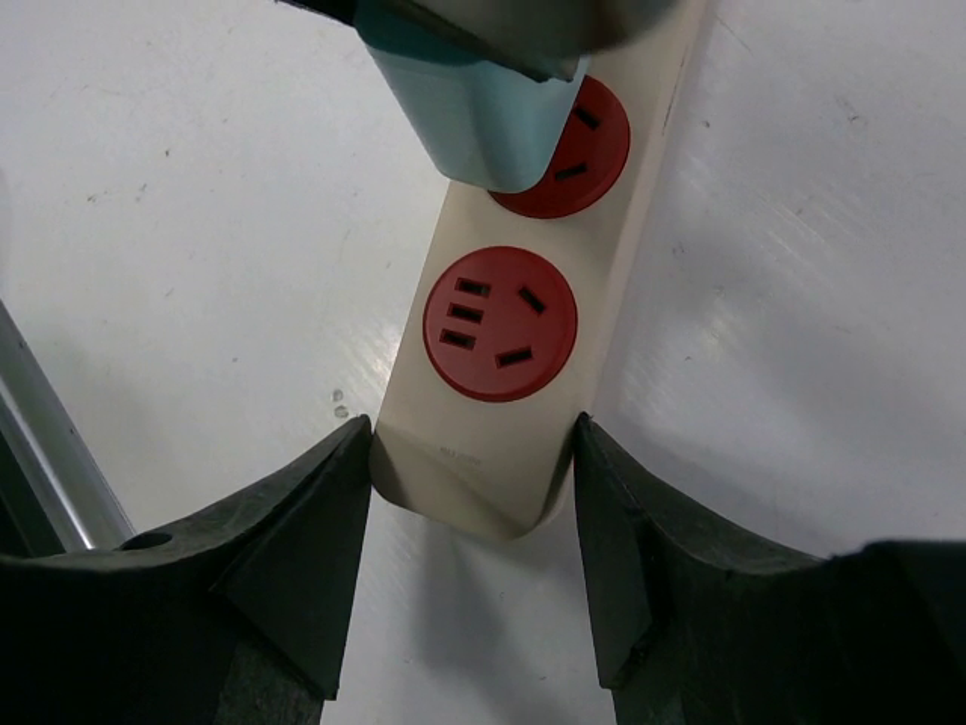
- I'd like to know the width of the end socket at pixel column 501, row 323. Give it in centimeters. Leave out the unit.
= 4
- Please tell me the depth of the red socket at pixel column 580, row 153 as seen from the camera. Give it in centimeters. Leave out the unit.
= 13
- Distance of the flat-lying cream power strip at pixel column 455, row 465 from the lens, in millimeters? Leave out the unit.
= 136
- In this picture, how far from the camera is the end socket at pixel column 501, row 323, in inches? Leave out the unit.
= 5
